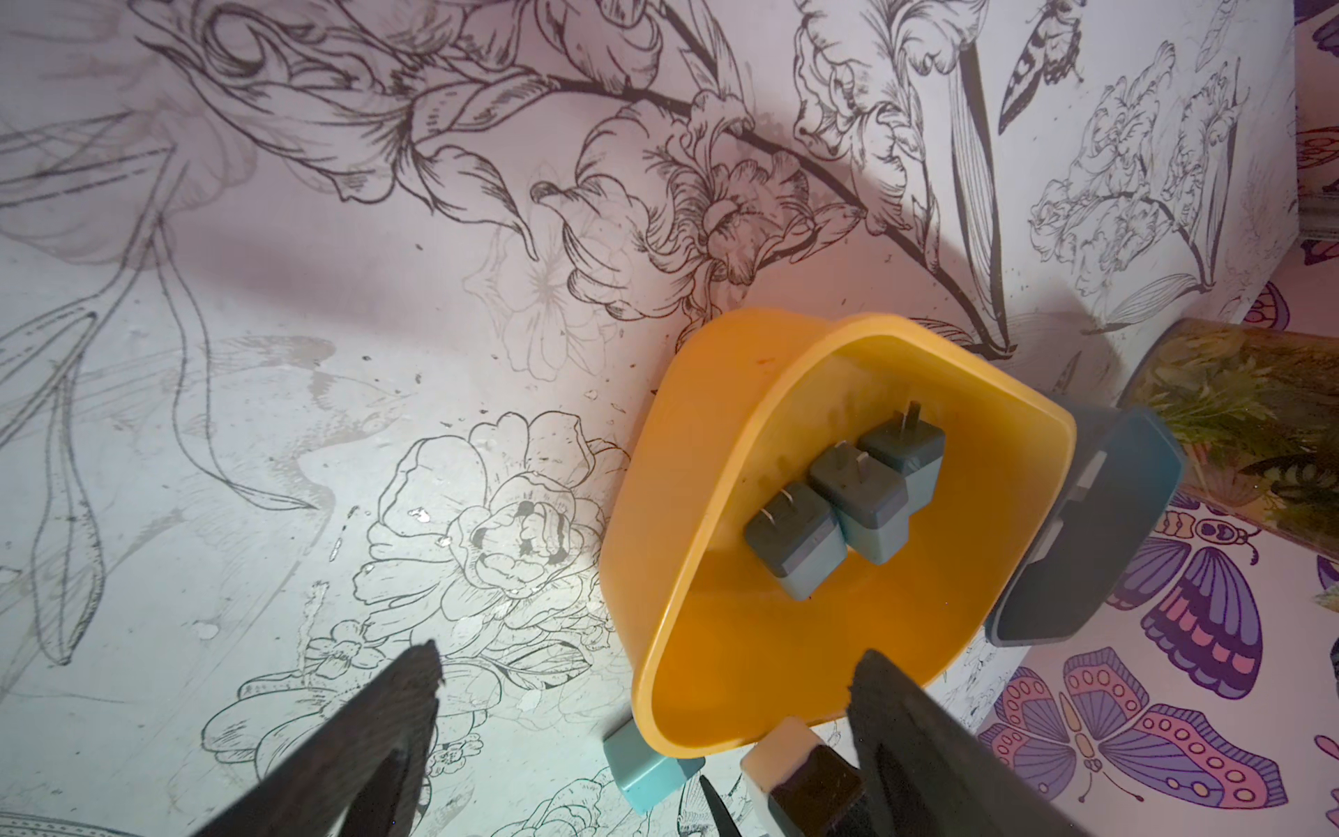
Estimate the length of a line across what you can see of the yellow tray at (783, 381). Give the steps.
True span ≈ 15.7 cm
Edges: (679, 757), (921, 328)
Span in the image = √((921 − 679)² + (757 − 328)²) = 493 px
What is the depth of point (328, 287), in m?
0.127
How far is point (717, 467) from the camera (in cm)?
13.1
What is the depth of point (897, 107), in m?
0.195
